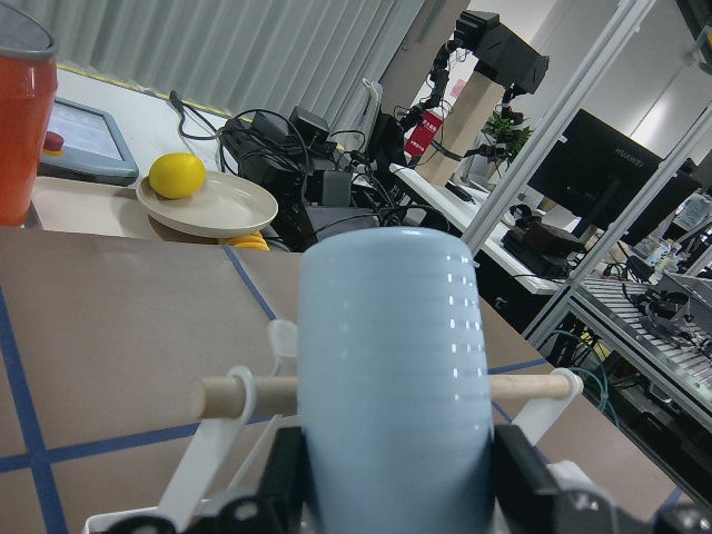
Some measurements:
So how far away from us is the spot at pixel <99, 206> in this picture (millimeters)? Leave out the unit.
678
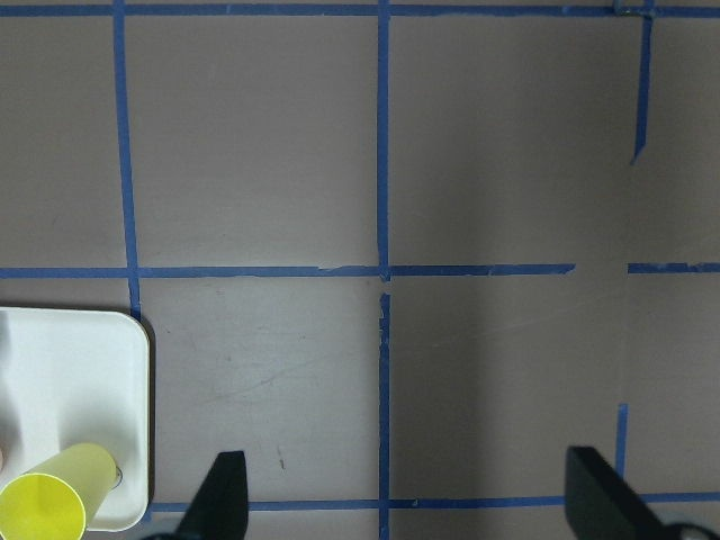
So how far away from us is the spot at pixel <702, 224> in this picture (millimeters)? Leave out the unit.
508
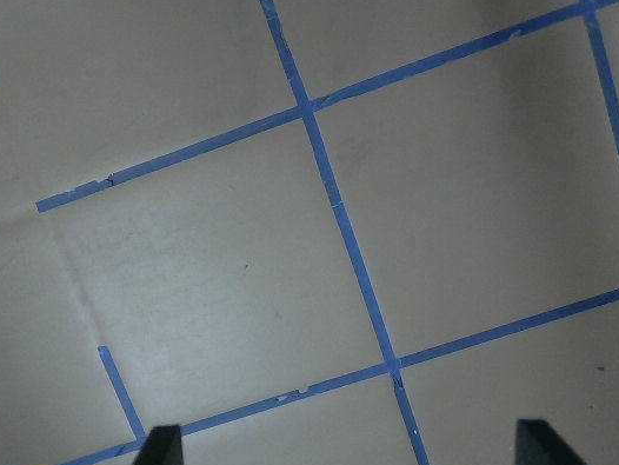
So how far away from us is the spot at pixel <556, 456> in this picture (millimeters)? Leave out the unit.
123
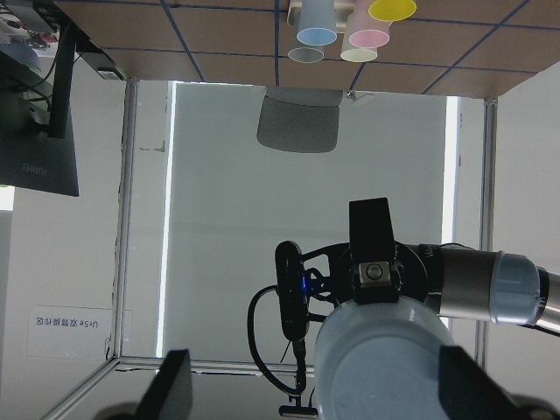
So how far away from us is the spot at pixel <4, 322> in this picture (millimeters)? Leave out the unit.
2460
